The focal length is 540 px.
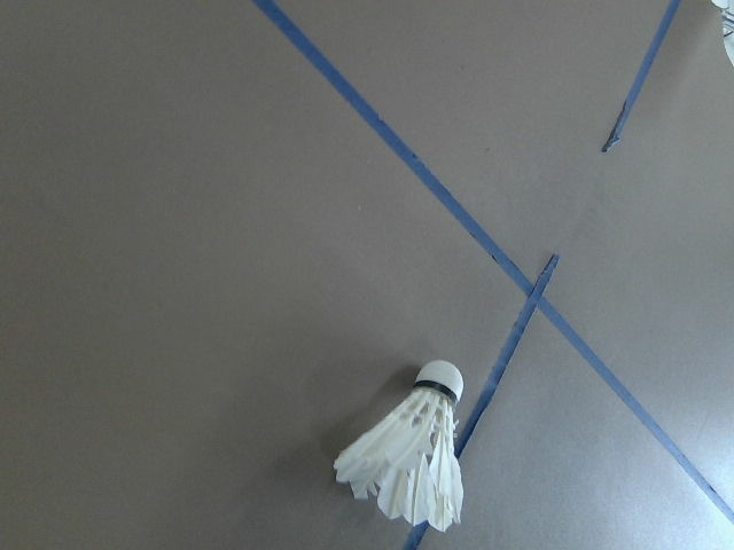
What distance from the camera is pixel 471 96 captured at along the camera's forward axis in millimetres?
363

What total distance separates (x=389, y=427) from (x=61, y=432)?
153mm

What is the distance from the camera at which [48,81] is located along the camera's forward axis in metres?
0.229

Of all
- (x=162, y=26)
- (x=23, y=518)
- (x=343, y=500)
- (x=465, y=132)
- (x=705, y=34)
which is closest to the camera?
(x=23, y=518)

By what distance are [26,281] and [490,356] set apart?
0.264 metres

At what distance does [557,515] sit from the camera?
38.2 centimetres

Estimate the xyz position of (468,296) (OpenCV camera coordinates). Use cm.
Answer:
(6.6, 0.7, 34.9)

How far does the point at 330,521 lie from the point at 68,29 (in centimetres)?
26.8

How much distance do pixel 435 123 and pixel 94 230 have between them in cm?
21.1

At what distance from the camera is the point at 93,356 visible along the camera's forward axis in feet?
0.758

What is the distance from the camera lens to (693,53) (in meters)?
0.530

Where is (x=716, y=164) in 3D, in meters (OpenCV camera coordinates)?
(0.352, -0.121, 0.542)

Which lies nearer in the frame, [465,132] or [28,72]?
[28,72]

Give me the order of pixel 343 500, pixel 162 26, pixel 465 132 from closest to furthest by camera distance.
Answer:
1. pixel 162 26
2. pixel 343 500
3. pixel 465 132

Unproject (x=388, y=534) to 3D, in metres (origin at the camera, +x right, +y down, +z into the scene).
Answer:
(0.012, 0.142, 0.306)

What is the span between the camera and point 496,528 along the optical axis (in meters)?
0.350

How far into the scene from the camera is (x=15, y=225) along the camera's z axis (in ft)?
0.718

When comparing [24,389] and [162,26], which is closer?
[24,389]

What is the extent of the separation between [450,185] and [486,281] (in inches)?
2.69

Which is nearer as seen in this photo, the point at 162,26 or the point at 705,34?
the point at 162,26

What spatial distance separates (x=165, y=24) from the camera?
0.257 metres

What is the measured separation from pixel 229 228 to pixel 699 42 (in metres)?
0.530

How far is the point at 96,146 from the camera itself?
0.237 metres
